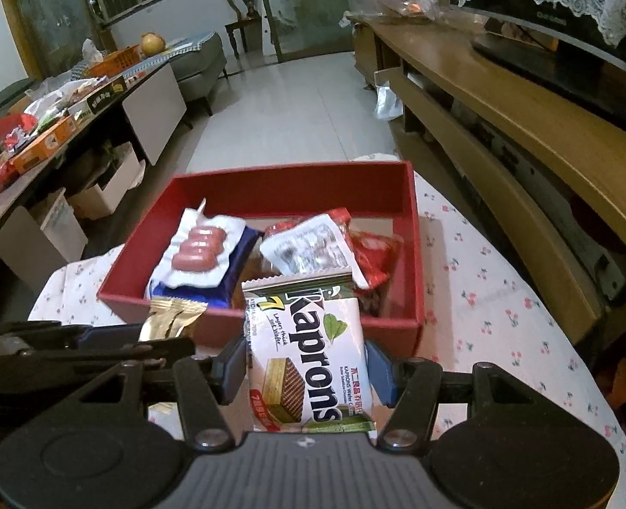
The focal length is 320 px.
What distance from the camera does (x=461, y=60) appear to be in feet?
1.40

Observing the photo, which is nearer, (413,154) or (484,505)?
(484,505)

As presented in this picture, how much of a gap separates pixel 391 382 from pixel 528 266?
0.28 metres

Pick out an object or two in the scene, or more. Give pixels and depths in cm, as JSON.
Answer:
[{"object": "red open-topped box", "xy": [416, 245], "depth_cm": 23.2}, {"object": "round-edged table", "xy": [495, 314], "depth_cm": 25.5}]

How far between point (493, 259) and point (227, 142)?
46.85 inches

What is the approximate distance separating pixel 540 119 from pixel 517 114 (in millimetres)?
28

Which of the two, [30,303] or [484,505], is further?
[30,303]

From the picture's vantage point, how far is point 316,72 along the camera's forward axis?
181.4 cm

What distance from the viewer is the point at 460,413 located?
20.5 centimetres

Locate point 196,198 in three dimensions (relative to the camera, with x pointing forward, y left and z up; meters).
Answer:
(0.391, 0.151, 0.074)

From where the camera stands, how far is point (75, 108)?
0.64 metres

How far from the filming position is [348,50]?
7.140 ft

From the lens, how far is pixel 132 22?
2.50 metres

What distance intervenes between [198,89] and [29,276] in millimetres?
1324

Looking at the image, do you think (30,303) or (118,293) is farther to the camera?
(30,303)

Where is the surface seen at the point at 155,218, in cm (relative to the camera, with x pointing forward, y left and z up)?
(33.8, 18.2, 4.3)

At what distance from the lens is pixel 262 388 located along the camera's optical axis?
124mm

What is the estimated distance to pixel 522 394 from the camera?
0.06m
